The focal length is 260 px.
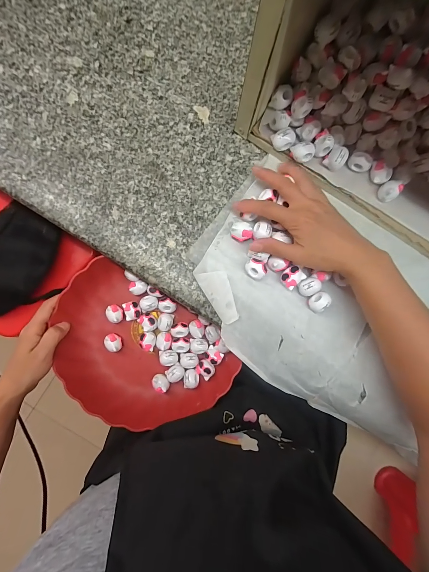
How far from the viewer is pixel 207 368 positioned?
0.37 meters

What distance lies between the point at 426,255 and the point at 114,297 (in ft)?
1.35

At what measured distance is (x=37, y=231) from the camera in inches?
20.95

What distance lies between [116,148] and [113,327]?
0.24 metres

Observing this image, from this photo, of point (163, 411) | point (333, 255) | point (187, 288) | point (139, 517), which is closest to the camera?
point (139, 517)

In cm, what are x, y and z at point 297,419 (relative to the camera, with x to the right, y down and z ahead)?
(12.0, 19.4, 38.0)

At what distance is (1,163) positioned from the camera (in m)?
0.32

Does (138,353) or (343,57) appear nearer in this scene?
(343,57)

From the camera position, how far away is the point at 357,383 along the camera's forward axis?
1.025 feet

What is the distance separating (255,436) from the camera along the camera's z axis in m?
0.27

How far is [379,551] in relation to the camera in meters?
0.19

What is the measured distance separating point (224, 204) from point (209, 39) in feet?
0.73

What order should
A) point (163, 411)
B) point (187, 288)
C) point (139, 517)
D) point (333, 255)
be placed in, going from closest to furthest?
point (139, 517) → point (333, 255) → point (187, 288) → point (163, 411)

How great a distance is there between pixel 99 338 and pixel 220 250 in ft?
0.70

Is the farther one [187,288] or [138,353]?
[138,353]

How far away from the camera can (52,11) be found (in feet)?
1.10

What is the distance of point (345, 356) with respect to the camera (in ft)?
1.03

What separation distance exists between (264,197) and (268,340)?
0.553ft

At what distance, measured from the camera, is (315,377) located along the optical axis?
312 mm

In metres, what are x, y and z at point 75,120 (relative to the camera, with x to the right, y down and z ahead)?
(-0.173, -0.205, 0.325)

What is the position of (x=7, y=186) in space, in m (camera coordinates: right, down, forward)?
(-0.249, -0.120, 0.315)

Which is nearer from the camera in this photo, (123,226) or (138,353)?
(123,226)

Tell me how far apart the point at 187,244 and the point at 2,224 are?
43.6 cm
